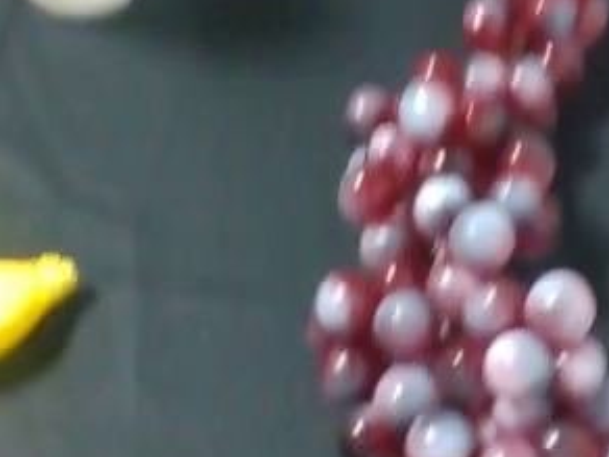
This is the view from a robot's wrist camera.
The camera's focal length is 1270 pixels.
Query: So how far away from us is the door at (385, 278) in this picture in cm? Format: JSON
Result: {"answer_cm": null}
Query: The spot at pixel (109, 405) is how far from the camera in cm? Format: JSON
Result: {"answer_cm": 42.2}
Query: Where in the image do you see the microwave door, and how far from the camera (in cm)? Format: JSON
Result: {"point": null, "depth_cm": null}
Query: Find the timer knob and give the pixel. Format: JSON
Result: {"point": null}
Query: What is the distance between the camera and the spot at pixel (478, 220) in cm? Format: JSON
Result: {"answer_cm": 36.9}
